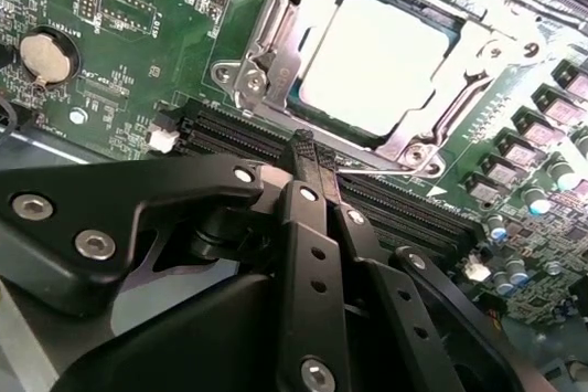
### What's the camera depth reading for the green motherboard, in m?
From the lens, the green motherboard is about 0.159m away.

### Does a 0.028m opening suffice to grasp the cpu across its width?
No.

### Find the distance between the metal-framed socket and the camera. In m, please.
In this image, the depth of the metal-framed socket is roughly 0.153m.

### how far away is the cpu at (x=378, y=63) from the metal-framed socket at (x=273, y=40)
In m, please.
Between the metal-framed socket and the cpu, the distance is 0.038m.

